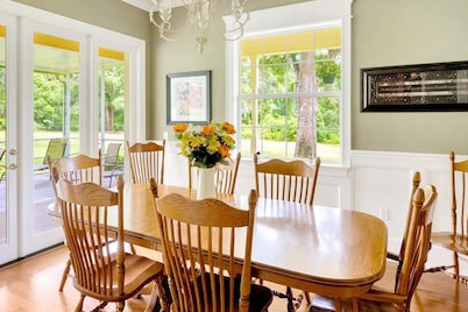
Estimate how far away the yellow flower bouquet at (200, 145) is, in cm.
201.8
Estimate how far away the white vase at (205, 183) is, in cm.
208.0
